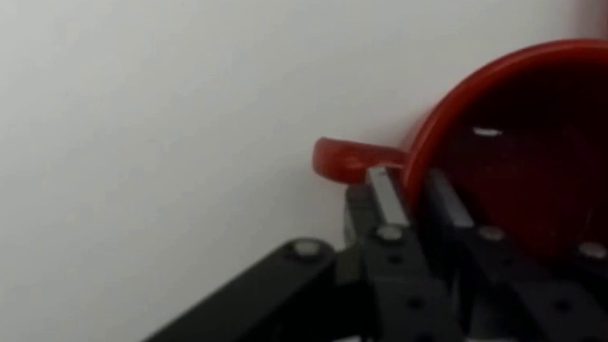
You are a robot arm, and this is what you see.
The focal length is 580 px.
camera proximity the handle near <353, 160> vs the white worktop near <105, 59> = the handle
the red cup near <605, 171> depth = 209 millimetres
the handle near <353, 160> to the surface at <401, 81> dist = 53 millimetres
Euclidean the surface at <485, 174>–the red cup near <605, 171> = 41 millimetres
